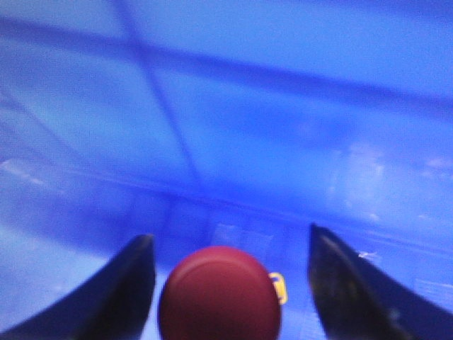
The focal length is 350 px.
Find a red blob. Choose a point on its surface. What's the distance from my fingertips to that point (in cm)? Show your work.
Where the fingertips would meet: pixel (231, 256), depth ≈ 11.7 cm
Red blob: pixel (219, 297), depth ≈ 10.3 cm
Forward = object depth − fingertip depth = 10.3 − 11.7 = -1.4 cm
Right of the fingertips ≈ -0.3 cm
Down from the fingertips ≈ 0.8 cm
Total distance = √(forward² + right² + down²) = √((-1.4)² + (-0.3)² + 0.8²) = 1.6 cm
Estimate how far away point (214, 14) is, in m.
0.06
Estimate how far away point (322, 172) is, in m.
0.11
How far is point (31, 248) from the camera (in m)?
0.18
